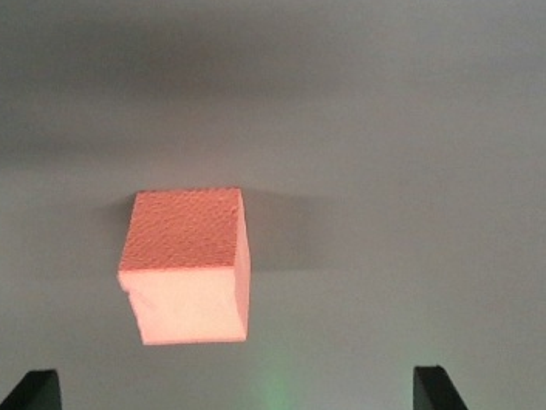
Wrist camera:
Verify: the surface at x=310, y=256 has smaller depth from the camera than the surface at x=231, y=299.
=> no
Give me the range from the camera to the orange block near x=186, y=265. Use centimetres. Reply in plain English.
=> I'd say 30.5 cm.
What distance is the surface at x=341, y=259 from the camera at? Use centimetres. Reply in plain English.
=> I'd estimate 38.1 cm.
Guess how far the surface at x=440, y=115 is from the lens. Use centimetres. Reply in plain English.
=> Its depth is about 30.0 cm.
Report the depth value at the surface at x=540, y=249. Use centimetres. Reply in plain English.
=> It's roughly 37.0 cm from the lens.
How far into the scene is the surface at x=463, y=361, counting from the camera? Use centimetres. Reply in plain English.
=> It's about 46.2 cm away.
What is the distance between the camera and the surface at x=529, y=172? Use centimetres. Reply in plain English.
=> That's 32.6 cm.
